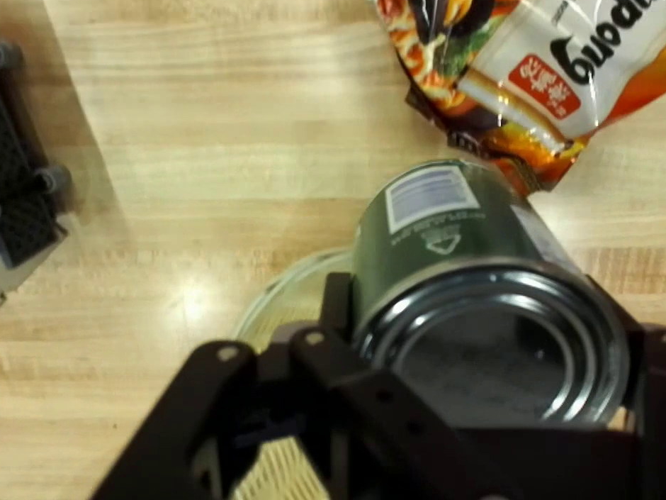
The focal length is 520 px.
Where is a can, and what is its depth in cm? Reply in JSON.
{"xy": [482, 316], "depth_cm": 12.5}
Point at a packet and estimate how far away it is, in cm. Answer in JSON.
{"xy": [535, 62], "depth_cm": 19.3}
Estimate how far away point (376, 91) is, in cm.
23.5
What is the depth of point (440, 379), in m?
0.131
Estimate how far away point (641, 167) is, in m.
0.248
